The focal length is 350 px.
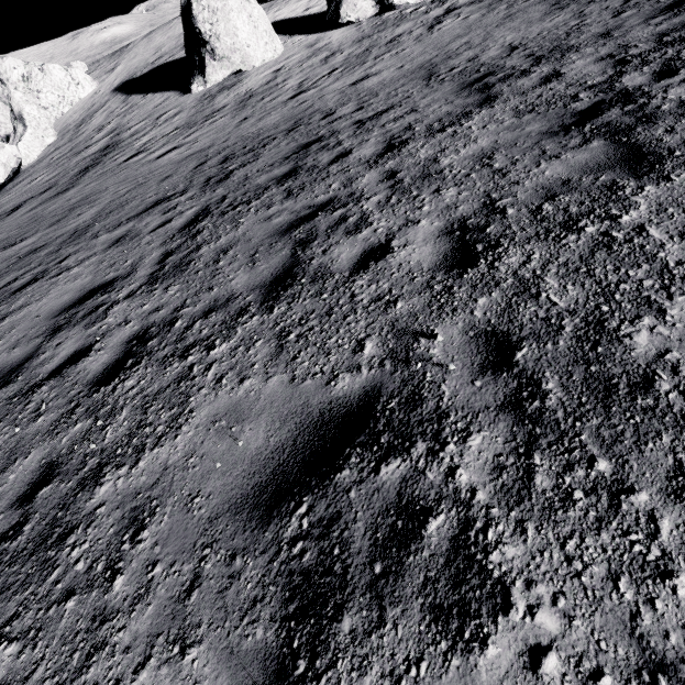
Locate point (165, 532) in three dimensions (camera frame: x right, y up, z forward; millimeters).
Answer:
(-1217, -1310, 2416)

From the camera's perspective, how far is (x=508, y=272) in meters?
3.15

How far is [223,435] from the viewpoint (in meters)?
2.86

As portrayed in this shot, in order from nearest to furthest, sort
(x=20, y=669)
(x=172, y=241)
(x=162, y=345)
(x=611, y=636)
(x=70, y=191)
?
(x=611, y=636) → (x=20, y=669) → (x=162, y=345) → (x=172, y=241) → (x=70, y=191)

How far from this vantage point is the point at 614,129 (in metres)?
4.40

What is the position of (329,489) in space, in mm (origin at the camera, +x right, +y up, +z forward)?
(-85, -945, 2242)

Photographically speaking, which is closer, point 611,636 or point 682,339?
point 611,636

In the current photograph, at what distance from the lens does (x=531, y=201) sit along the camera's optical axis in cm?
384

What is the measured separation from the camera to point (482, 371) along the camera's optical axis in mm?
2493

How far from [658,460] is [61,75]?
46724mm

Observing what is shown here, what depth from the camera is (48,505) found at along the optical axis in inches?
117

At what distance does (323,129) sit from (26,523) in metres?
9.75

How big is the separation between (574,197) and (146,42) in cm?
4881

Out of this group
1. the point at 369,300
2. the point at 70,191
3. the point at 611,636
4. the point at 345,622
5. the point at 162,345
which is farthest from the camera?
the point at 70,191

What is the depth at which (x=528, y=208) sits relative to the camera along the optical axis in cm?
377

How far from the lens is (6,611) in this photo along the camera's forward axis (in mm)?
2398

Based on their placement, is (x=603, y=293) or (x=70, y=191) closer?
(x=603, y=293)

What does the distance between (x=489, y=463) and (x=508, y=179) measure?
12.4 ft

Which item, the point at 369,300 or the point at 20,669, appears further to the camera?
the point at 369,300

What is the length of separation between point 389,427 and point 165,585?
5.59 feet

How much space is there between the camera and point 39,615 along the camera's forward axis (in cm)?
230

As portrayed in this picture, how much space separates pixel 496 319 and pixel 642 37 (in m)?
8.00

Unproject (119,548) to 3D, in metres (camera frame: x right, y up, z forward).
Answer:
(-1.56, -1.43, 2.45)
